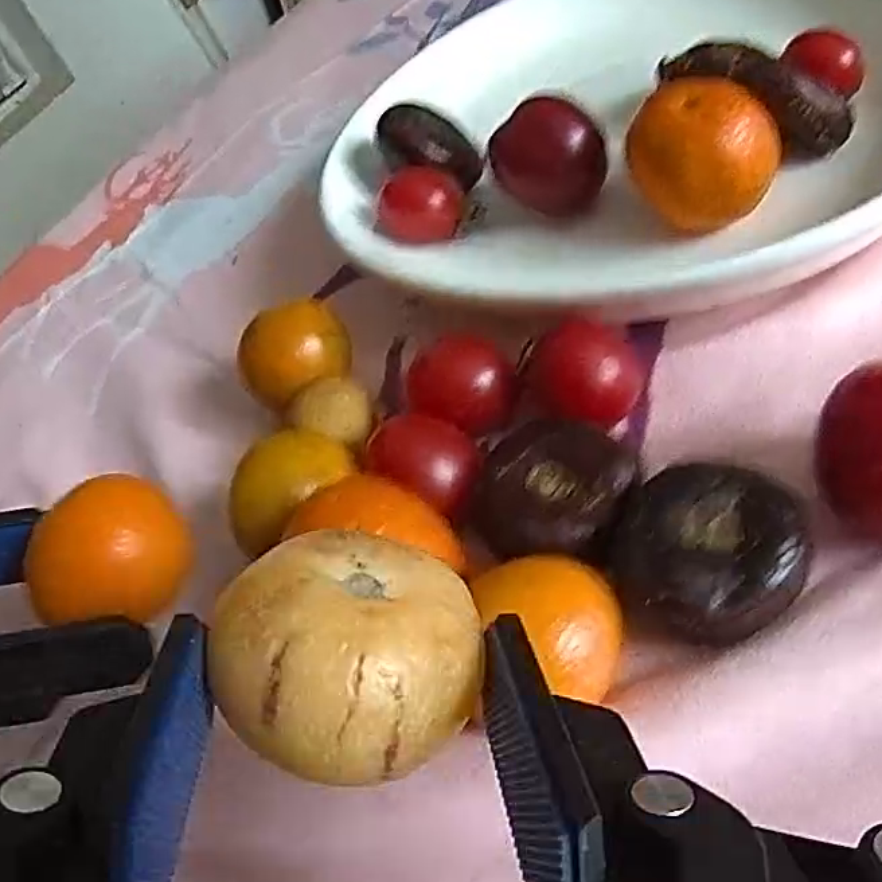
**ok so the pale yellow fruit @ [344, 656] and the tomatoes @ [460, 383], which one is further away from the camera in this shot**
The tomatoes is the more distant one.

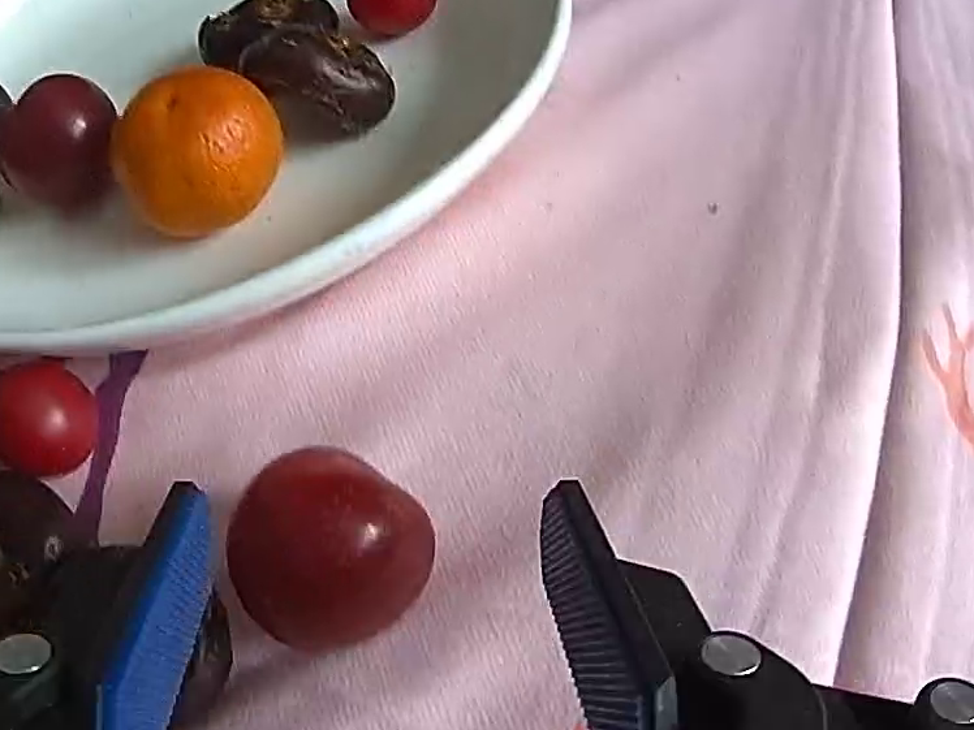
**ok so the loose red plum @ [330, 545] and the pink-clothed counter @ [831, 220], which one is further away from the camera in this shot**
The pink-clothed counter is the more distant one.

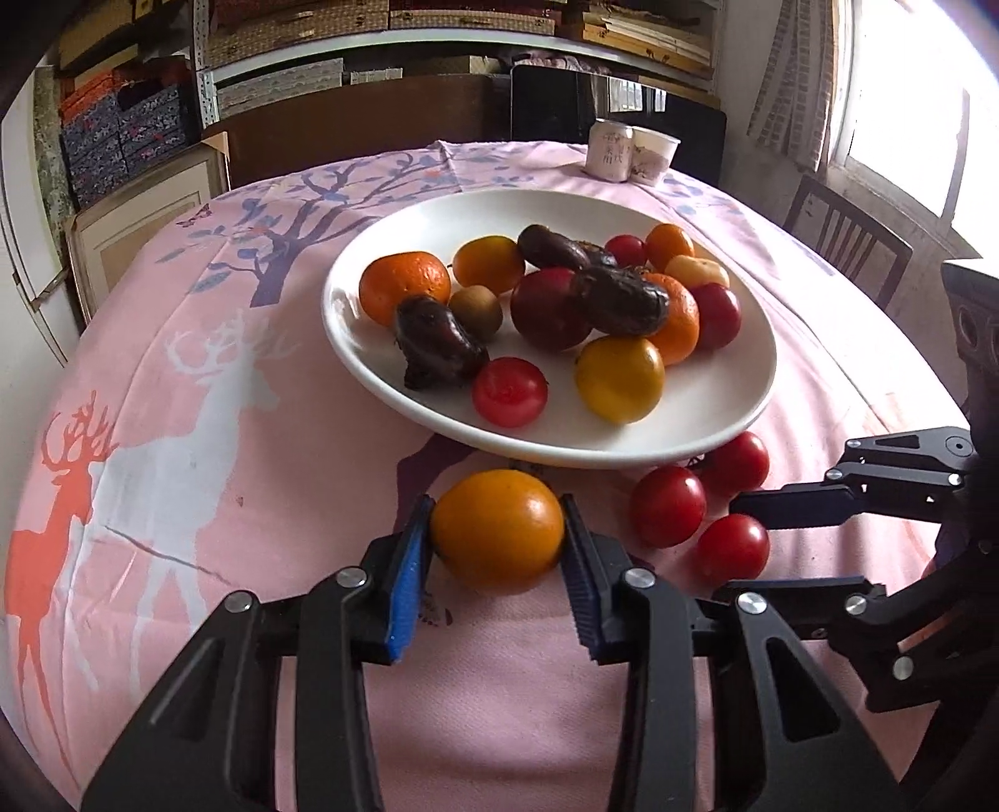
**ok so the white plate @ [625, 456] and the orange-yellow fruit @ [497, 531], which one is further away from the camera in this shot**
The white plate is the more distant one.

